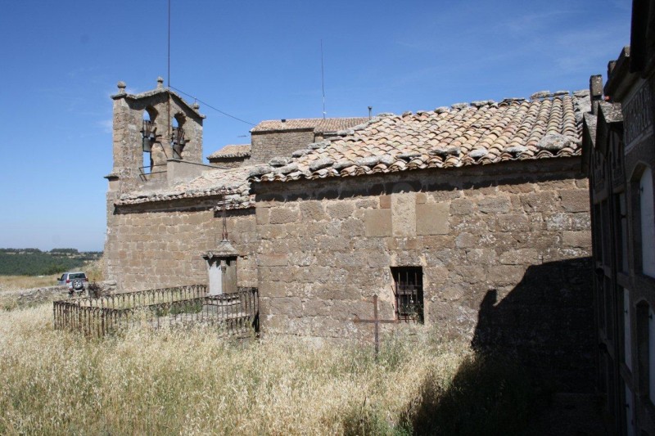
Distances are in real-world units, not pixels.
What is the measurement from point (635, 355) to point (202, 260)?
46.3 feet

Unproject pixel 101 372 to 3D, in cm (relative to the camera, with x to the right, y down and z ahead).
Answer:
(-292, 201, 663)

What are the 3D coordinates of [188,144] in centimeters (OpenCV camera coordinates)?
(-555, -294, 2044)

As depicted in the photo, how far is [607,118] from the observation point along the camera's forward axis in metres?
3.31

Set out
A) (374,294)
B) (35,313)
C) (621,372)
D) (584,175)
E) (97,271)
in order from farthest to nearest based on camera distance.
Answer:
(97,271) > (35,313) > (374,294) > (584,175) > (621,372)

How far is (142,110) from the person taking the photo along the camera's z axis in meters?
18.9

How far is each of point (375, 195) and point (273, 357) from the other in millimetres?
2989

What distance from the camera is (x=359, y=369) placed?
6.90 meters

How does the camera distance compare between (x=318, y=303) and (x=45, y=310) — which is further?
(x=45, y=310)

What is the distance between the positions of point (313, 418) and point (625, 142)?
3590mm

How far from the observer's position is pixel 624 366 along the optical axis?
11.9 ft

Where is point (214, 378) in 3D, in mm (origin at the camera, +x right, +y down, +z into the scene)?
(-1407, 2005, 6391)

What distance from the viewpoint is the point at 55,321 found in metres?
10.9

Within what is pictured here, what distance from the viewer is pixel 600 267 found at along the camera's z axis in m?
4.91

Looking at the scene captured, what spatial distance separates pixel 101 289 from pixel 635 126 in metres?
18.1

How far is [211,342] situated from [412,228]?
11.8ft

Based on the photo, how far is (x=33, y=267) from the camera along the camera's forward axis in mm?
56625

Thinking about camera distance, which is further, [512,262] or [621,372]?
[512,262]

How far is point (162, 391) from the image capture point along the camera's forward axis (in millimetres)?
6113

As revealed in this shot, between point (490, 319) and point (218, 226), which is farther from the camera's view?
point (218, 226)

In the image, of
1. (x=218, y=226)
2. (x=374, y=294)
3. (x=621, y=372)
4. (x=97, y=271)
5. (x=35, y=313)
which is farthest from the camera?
(x=97, y=271)

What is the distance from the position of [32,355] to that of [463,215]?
21.8 ft

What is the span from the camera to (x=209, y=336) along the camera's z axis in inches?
336
